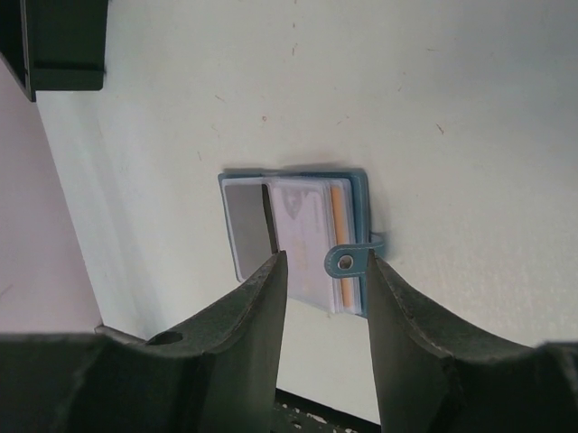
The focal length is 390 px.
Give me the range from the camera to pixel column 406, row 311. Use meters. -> 0.086 meters.
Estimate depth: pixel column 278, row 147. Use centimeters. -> 30.0 centimeters.
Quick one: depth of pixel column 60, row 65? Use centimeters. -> 45.1 centimeters.
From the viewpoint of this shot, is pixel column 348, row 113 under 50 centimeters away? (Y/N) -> Y.
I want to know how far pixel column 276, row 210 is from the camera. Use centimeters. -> 29.9 centimeters.
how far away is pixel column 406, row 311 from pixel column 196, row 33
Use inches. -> 12.9 inches.
